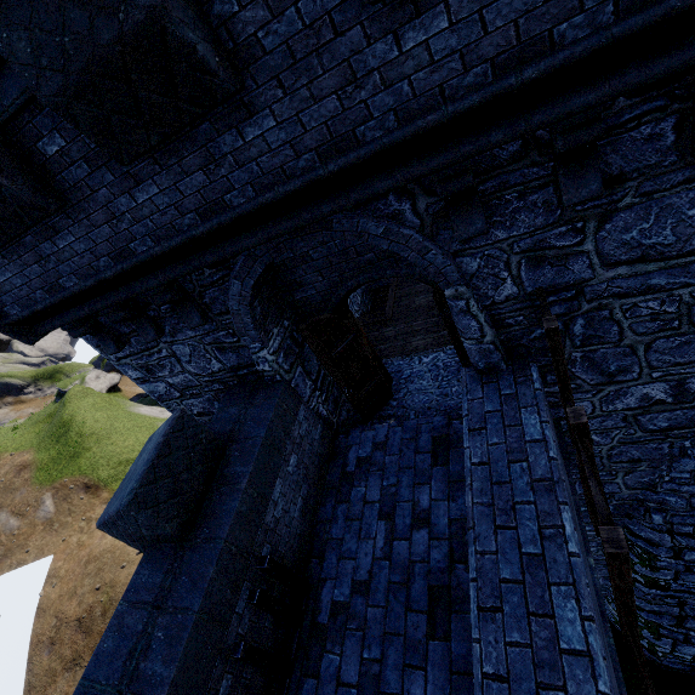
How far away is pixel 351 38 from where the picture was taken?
8.96ft

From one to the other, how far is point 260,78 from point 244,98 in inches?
8.7

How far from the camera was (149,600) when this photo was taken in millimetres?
4478

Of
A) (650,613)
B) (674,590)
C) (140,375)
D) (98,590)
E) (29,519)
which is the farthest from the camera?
(29,519)

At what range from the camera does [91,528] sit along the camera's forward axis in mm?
22468

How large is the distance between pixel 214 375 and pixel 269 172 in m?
4.22

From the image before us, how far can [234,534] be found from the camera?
15.6 feet

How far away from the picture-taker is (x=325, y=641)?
497cm

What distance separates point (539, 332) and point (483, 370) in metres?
0.85

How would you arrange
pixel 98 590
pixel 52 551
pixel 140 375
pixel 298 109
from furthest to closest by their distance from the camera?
1. pixel 52 551
2. pixel 98 590
3. pixel 140 375
4. pixel 298 109

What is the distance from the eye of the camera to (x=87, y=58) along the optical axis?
8.70ft

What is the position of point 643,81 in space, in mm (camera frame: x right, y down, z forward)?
(2081, -1873, 2685)

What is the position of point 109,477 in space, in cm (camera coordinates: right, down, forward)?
(-1512, 820, 2485)

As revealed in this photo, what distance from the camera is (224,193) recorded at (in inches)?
149

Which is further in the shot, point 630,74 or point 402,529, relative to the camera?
point 402,529

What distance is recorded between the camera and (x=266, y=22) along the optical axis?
2.75 metres

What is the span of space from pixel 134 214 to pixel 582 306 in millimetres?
5157

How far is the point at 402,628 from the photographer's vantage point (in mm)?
4664

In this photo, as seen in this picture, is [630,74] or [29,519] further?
[29,519]

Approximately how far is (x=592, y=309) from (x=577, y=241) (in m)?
0.97

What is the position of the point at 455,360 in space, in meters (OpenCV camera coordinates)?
(2.17, 0.25, 7.83)

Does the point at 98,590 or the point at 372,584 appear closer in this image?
the point at 372,584

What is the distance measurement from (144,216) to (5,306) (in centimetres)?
338
